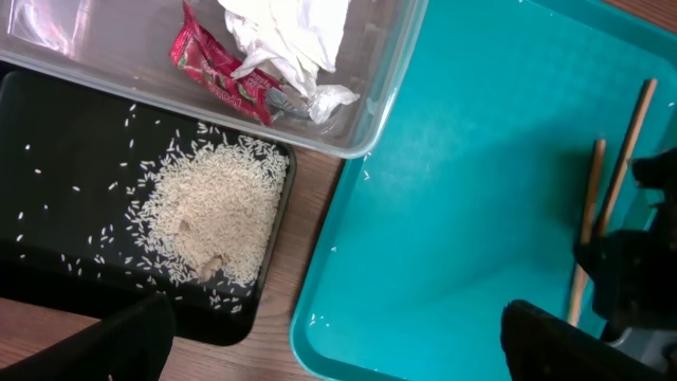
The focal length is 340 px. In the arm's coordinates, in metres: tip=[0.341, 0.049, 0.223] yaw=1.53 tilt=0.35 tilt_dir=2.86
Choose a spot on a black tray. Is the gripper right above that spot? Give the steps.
Black tray: at (62, 212)
Where the gripper would land: (318, 199)
Error right in the image ≈ -0.230 m
Error up in the image ≈ -0.010 m
Image right, in the arm's axes = (cos(yaw), sin(yaw)) = (cos(1.53), sin(1.53)) = (0.041, 0.999)
Image up, in the arm's axes = (-sin(yaw), cos(yaw)) = (-0.999, 0.041)
Move = error right × image right + error up × image up = -0.230 × (0.041, 0.999) + (-0.010) × (-0.999, 0.041) = (0.001, -0.230) m
Target = tip + move = (0.341, 0.049) + (0.001, -0.230) = (0.342, -0.181) m
Distance to move = √(0.001² + (-0.230)²) = 0.230 m
Lined up (within 0.02 m)? 0.230 ≥ 0.02, so no
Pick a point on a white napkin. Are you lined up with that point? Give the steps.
White napkin: at (291, 38)
Where the gripper would land: (318, 199)
Error right in the image ≈ -0.022 m
Error up in the image ≈ 0.129 m
Image right, in the arm's axes = (cos(yaw), sin(yaw)) = (cos(1.53), sin(1.53)) = (0.041, 0.999)
Image up, in the arm's axes = (-sin(yaw), cos(yaw)) = (-0.999, 0.041)
Move = error right × image right + error up × image up = -0.022 × (0.041, 0.999) + 0.129 × (-0.999, 0.041) = (-0.130, -0.017) m
Target = tip + move = (0.341, 0.049) + (-0.130, -0.017) = (0.211, 0.032) m
Distance to move = √((-0.130)² + (-0.017)²) = 0.131 m
Lined up (within 0.02 m)? 0.131 ≥ 0.02, so no
